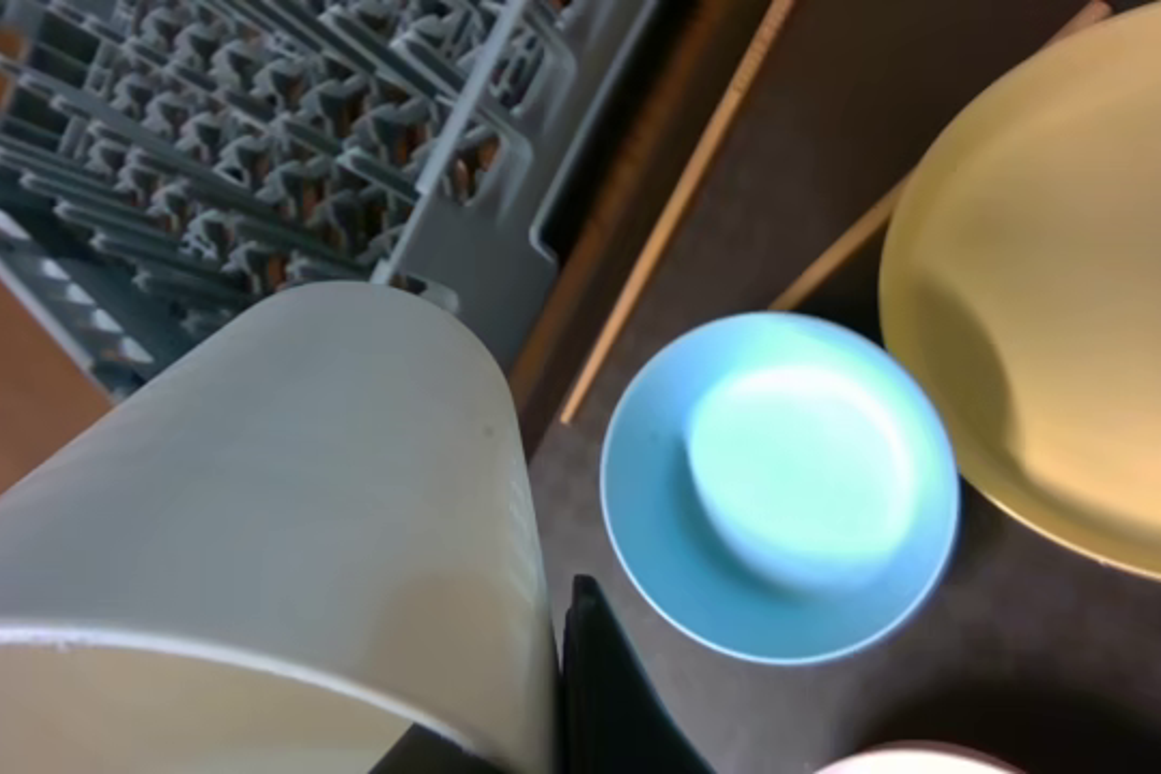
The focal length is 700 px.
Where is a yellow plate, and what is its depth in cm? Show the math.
Position in the image: (1056, 278)
Endpoints: (1055, 46), (1055, 538)
Size in pixels = 538 - 46 = 492 px
Physical size ≈ 16.6 cm
Depth = focal length * physical size / size in pixels = 700 * 16.6 / 492 = 23.6 cm
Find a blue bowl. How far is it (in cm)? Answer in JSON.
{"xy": [781, 484], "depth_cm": 27.7}
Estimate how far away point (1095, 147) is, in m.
0.240
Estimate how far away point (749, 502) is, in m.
0.283
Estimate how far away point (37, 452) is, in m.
0.570
